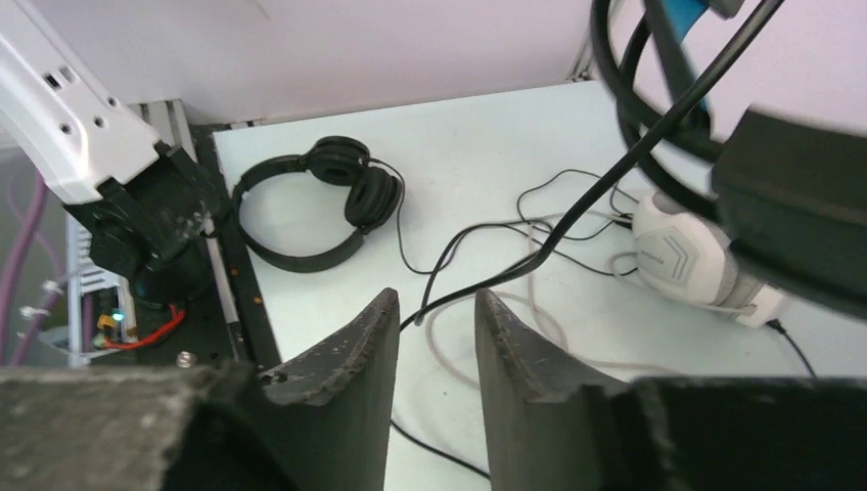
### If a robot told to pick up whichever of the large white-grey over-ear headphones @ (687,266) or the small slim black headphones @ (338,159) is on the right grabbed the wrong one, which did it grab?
the small slim black headphones

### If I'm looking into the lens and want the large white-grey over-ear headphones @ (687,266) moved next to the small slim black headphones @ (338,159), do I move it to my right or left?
right

